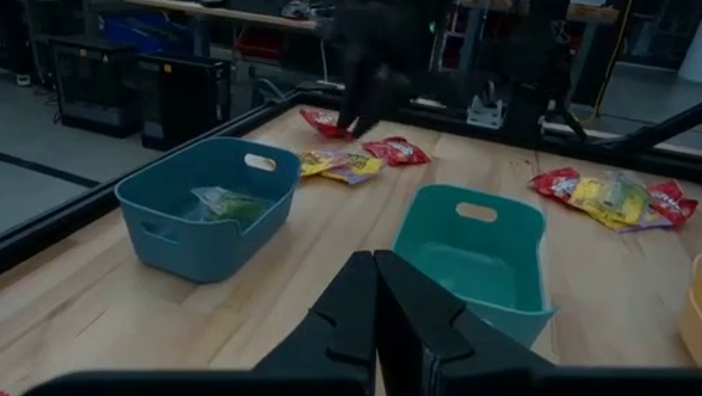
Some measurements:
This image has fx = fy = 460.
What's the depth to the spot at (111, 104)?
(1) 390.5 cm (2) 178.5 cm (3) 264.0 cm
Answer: 3
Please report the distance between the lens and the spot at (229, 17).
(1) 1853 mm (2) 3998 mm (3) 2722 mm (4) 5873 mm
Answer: 3
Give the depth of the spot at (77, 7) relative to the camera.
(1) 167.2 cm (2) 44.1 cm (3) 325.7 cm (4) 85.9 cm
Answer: 3
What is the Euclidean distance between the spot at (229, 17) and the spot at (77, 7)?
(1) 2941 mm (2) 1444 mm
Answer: 2
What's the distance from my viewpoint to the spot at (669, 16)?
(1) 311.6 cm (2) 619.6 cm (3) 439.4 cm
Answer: 3
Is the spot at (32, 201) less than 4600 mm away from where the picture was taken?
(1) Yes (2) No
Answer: 1
